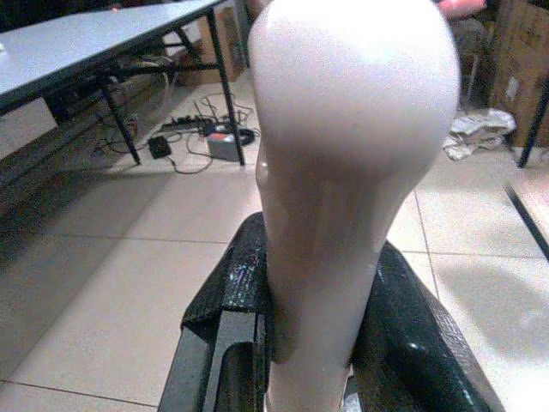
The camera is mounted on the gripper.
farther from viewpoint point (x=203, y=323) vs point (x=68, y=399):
Point (x=68, y=399)
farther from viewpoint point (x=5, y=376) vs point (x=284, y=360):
Point (x=5, y=376)
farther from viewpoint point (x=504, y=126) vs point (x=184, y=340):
Point (x=504, y=126)
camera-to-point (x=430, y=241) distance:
41 inches
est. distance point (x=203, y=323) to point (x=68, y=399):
38 inches
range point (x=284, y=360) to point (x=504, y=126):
64 inches
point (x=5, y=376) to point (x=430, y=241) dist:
46 inches
